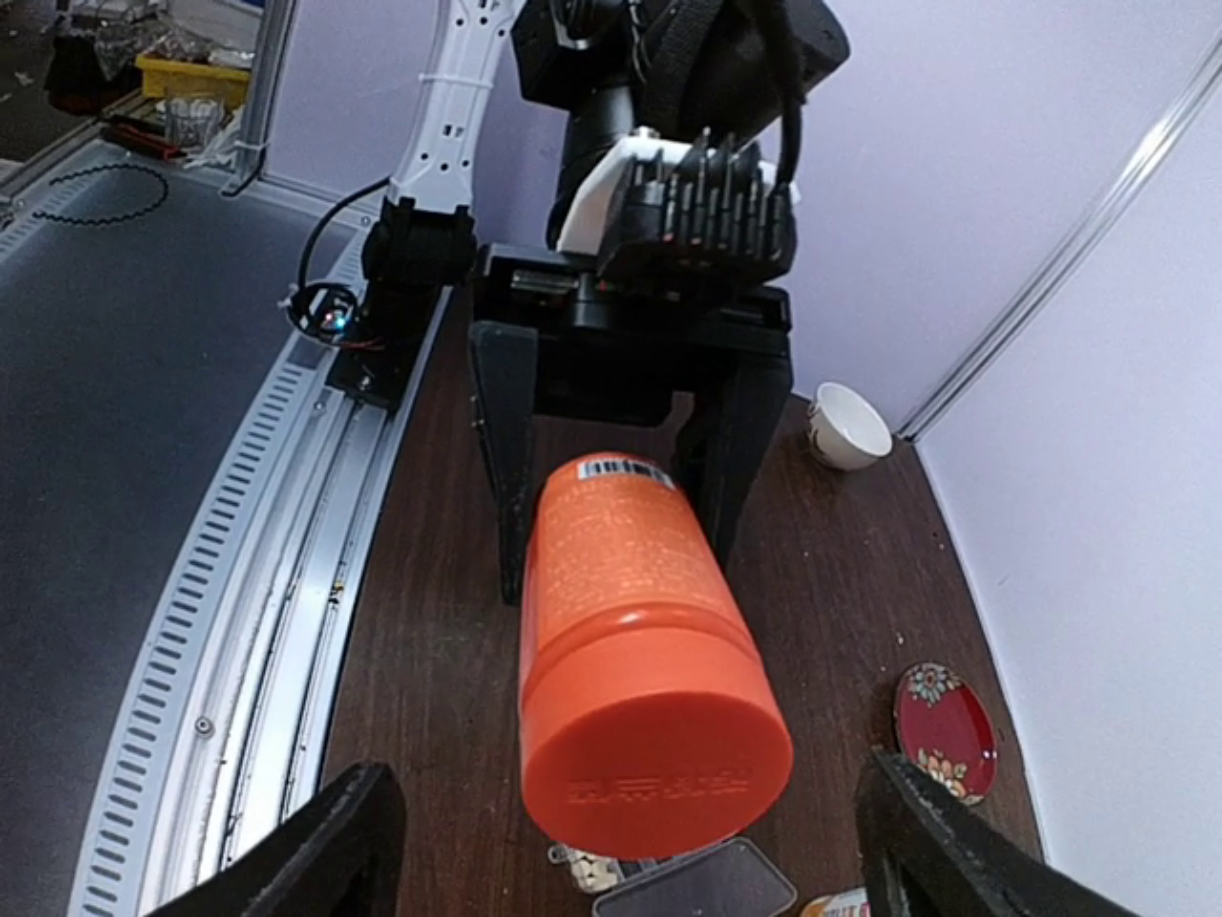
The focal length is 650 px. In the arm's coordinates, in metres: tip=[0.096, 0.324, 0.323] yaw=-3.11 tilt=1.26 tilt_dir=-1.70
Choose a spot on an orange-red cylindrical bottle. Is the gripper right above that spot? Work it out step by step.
Orange-red cylindrical bottle: pixel (655, 736)
Going straight down, the gripper lands at: (582, 825)
Gap right in the picture ≈ 0.004 m
Gap up in the picture ≈ 0.012 m
Picture right, in the arm's axes = (cos(yaw), sin(yaw)) = (cos(-3.11), sin(-3.11)) = (-1.000, -0.032)
Picture up, in the arm's axes = (-sin(yaw), cos(yaw)) = (0.032, -1.000)
Move = gap right × picture right + gap up × picture up = 0.004 × (-1.000, -0.032) + 0.012 × (0.032, -1.000) = (-0.004, -0.012) m
Goal = tip + move = (0.096, 0.324) + (-0.004, -0.012) = (0.092, 0.312) m
Length of the move = √((-0.004)² + (-0.012)²) = 0.013 m
Lined up (within 0.02 m)? 0.013 < 0.02, so yes
